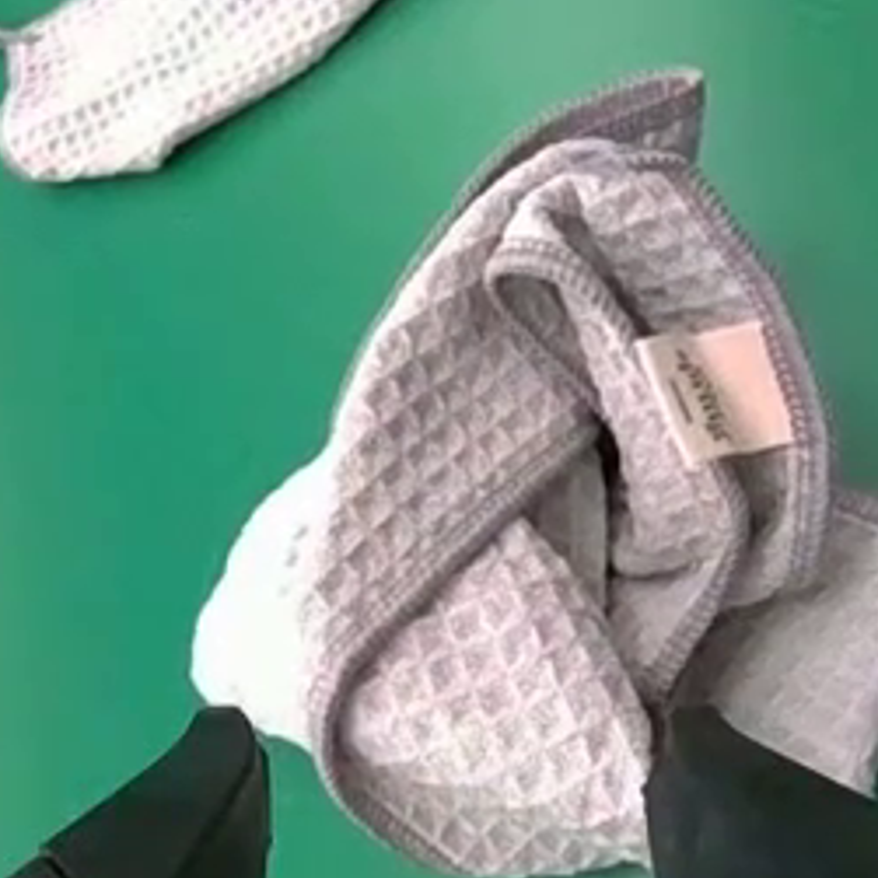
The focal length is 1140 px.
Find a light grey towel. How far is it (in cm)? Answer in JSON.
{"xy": [561, 554], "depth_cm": 21.4}
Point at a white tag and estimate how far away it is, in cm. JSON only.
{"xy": [708, 369], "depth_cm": 21.0}
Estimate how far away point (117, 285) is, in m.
0.390
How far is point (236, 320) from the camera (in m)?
0.359
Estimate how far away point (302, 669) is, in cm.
20.6
